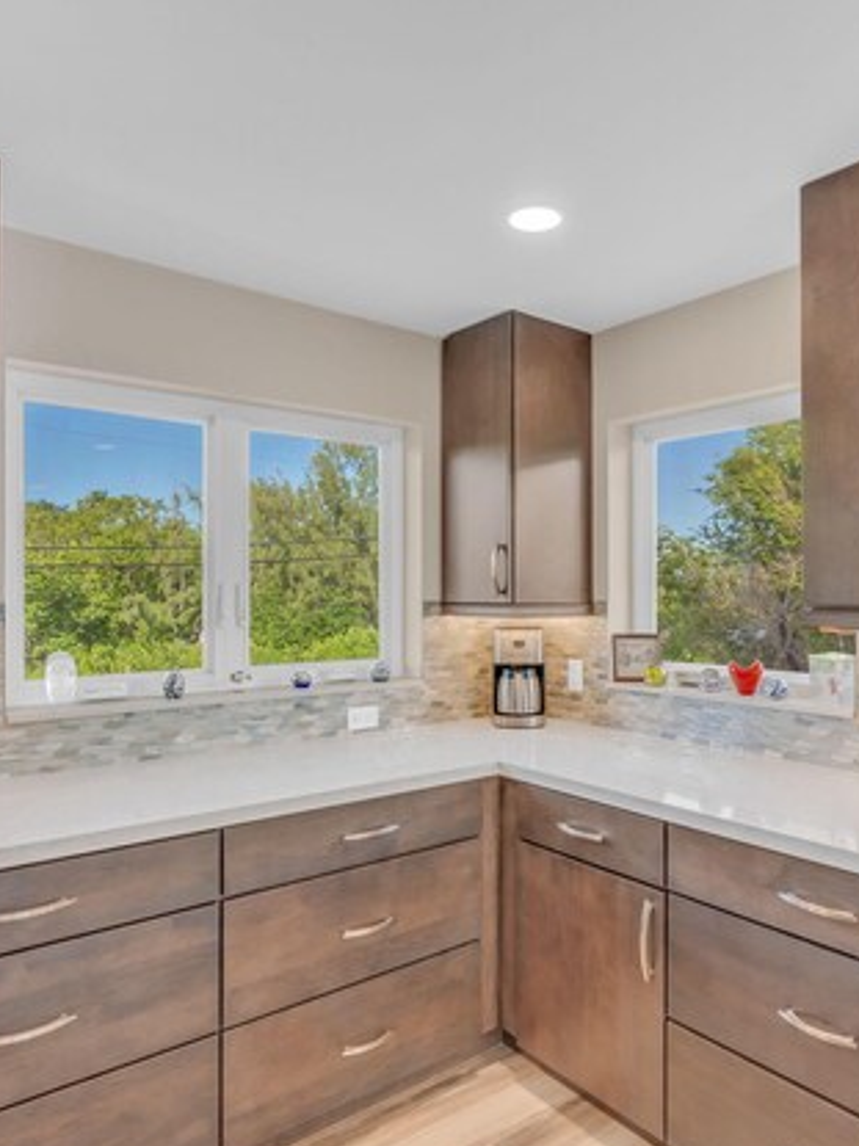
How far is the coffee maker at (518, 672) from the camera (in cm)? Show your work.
Endpoints: (519, 628), (518, 727)
Physical size ~ 35.4 cm
Size in pixels = sqrt((519 - 518)**2 + (727 - 628)**2) = 99 px
Focal length ~ 840 px
Distance from the camera = focal length * physical size / size in pixels = 840 * 35.4 / 99 = 300.4 cm
